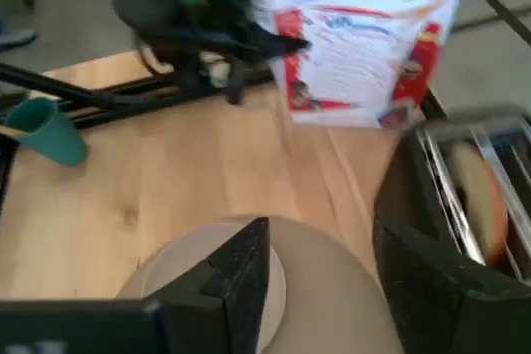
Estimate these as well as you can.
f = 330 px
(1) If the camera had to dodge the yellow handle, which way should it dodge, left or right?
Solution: right
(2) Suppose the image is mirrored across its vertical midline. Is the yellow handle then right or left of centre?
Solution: right
